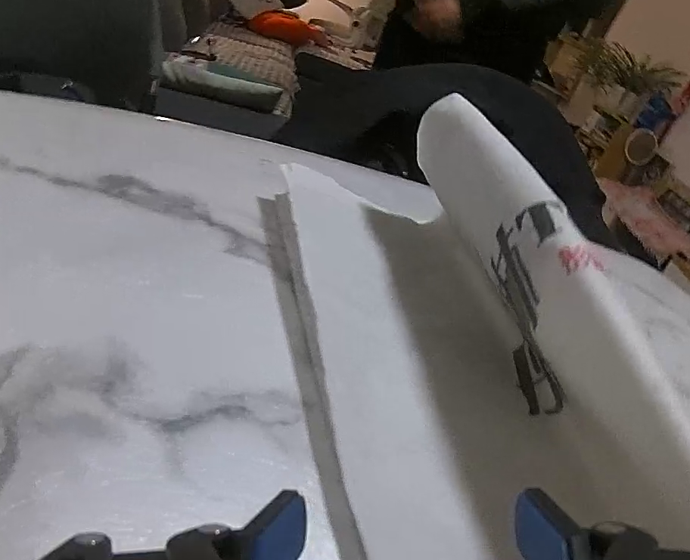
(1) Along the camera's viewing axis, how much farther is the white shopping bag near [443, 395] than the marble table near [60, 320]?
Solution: approx. 4.5 cm
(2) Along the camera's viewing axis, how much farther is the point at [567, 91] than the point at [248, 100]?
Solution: approx. 296.8 cm
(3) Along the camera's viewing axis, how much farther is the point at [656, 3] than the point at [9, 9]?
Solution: approx. 245.0 cm
